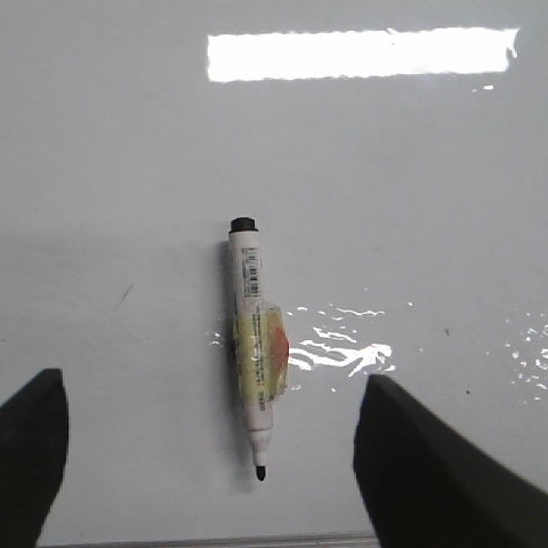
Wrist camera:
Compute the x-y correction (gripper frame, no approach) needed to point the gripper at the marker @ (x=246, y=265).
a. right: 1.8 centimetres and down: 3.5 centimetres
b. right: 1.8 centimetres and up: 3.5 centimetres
a
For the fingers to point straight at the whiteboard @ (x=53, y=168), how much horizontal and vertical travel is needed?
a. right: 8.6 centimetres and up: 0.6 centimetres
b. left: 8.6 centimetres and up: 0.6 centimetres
b
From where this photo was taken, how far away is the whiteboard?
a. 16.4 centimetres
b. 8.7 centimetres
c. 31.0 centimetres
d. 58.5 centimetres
c
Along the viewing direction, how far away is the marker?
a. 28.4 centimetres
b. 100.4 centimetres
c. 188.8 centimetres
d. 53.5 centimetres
a
